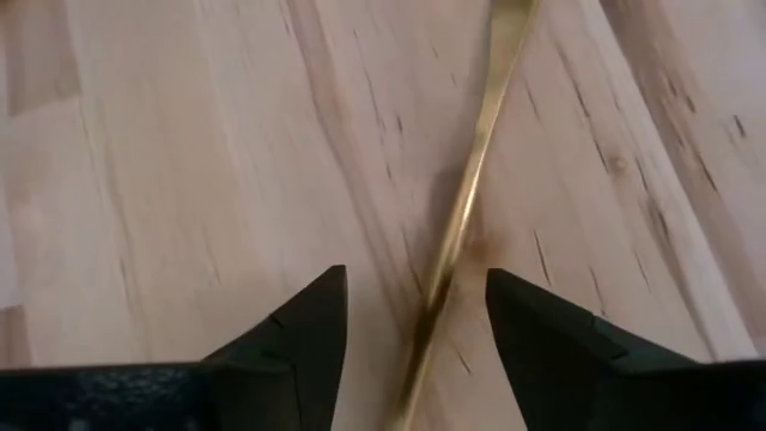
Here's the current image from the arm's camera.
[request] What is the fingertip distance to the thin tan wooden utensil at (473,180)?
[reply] roughly 0.036 m
